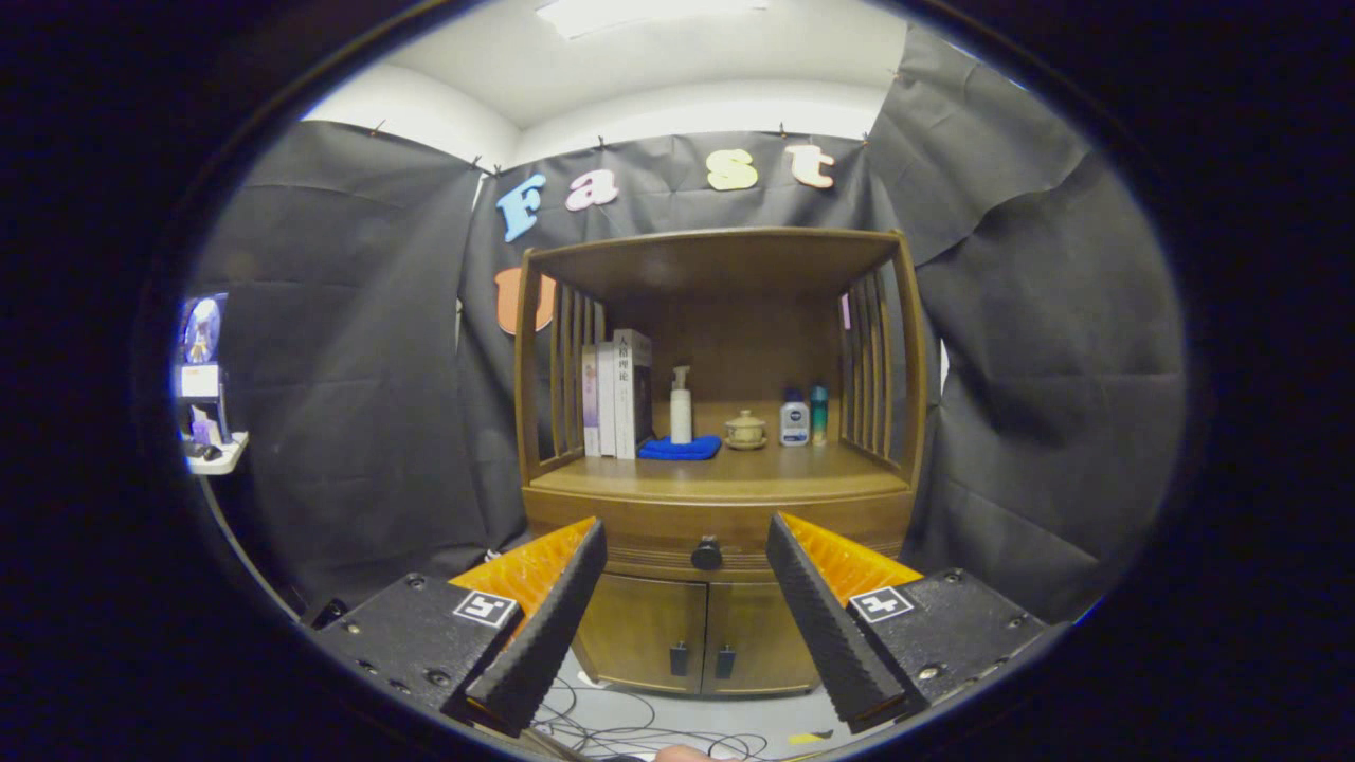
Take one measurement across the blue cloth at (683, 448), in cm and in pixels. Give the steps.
Physical size: about 14.4 cm
Edge pixels: (642, 448), (719, 448)
Size in pixels = 719 - 642 = 77 px
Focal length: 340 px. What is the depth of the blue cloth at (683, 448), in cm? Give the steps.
Distance from the camera = focal length * physical size / size in pixels = 340 * 14.4 / 77 = 63.6 cm
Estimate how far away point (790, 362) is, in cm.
72.3
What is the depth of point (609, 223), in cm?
108.7
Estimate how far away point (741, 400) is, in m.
0.742
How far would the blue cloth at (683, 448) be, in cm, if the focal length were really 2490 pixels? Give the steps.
Distance from the camera = focal length * physical size / size in pixels = 2490 * 14.4 / 77 = 465.7 cm
